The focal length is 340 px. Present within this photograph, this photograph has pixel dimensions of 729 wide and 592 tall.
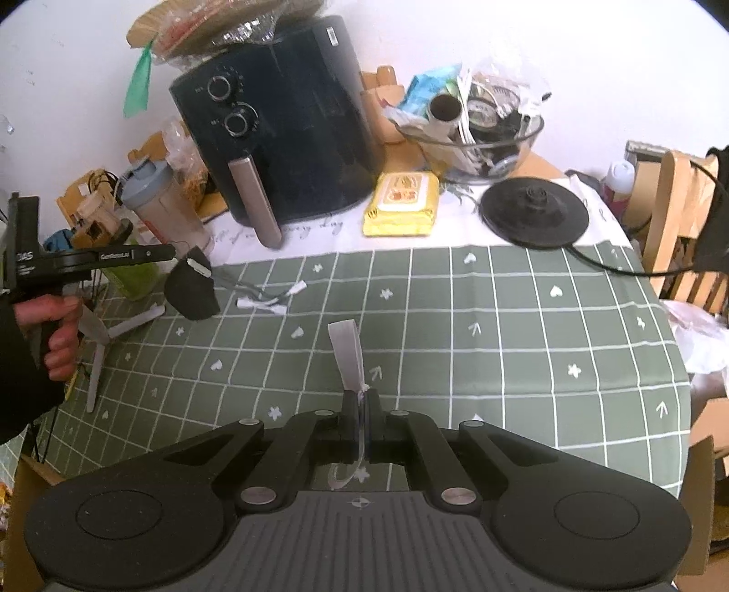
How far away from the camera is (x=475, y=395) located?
11.38 inches

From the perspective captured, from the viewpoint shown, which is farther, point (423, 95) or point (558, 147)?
point (558, 147)

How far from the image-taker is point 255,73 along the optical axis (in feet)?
1.02

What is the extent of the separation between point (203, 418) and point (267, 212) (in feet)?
0.86

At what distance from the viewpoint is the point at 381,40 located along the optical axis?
1.677ft

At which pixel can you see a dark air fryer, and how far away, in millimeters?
(283,132), 378 millimeters

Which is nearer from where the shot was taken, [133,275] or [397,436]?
[397,436]

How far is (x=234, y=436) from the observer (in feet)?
0.26

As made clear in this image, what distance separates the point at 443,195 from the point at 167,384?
46.1cm

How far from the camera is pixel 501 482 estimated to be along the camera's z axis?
0.06 meters

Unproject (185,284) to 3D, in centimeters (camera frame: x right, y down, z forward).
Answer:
(-23.9, -4.4, 42.9)

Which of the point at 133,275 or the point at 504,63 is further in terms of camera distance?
the point at 133,275

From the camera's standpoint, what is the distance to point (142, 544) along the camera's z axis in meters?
0.04

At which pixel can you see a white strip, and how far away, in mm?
(349,360), 132 mm

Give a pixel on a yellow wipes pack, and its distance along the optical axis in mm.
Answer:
[403,205], 414 mm

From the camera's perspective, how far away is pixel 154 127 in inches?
30.05

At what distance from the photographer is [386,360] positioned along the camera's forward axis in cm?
33.5

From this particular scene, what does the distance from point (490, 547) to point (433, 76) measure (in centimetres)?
47.6

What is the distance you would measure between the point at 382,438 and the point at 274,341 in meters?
0.31

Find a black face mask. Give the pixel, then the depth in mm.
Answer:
(192, 292), 413 mm

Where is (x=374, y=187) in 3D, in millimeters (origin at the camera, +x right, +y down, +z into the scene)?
(24, -197, 496)

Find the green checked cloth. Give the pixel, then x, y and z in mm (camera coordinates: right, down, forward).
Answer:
(456, 328), at (98, 12, 335)

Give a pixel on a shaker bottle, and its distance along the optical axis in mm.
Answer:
(160,205), 426 mm
